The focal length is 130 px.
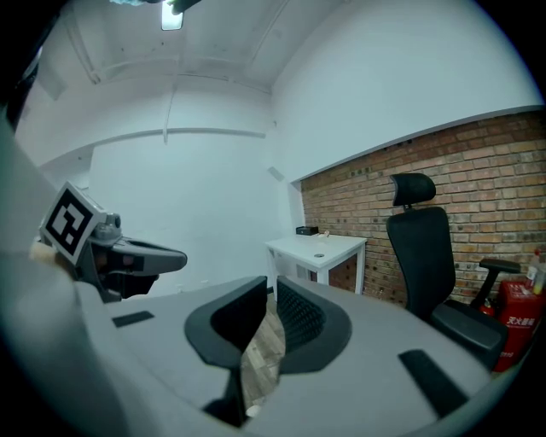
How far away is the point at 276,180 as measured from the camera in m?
1.648

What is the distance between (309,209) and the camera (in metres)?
1.545

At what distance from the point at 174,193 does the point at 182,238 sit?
1.557 ft

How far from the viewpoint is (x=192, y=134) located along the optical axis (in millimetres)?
1191

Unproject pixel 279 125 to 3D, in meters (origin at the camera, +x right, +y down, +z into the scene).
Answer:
(0.088, -1.241, 1.562)

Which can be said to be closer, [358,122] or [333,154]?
[358,122]

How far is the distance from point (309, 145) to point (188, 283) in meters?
1.929

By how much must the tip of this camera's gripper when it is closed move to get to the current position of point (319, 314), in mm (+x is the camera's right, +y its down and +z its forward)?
(32, 0, -50)

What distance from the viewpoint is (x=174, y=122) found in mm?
1062

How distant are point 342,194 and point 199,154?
1543 millimetres

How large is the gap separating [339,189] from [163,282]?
204.7 cm

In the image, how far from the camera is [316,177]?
1.364 m

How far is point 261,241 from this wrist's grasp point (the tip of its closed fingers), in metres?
1.445

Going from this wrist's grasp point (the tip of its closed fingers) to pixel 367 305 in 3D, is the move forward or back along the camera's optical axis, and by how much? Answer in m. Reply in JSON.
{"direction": "back", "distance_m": 0.052}

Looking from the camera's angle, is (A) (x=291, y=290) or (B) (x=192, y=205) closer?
(A) (x=291, y=290)

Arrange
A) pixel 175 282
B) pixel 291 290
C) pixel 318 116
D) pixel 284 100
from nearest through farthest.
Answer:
pixel 291 290 < pixel 318 116 < pixel 175 282 < pixel 284 100

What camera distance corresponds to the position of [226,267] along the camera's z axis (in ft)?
4.421

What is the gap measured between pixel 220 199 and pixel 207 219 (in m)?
0.258

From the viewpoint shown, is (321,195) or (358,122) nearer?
(358,122)

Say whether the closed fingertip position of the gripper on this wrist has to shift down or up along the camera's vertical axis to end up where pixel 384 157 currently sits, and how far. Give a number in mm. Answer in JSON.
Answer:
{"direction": "up", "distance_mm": 486}

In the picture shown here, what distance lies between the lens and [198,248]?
122.6 cm

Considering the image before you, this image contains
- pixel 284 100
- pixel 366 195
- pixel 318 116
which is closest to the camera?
pixel 366 195

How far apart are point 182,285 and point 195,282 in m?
0.156

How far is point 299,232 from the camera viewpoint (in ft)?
4.985

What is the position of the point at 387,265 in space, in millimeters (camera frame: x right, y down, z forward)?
(898, 383, 777)

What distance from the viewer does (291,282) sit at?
9.4 cm

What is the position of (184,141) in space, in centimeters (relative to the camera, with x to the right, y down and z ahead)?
(-98.5, -83.7, 115.7)
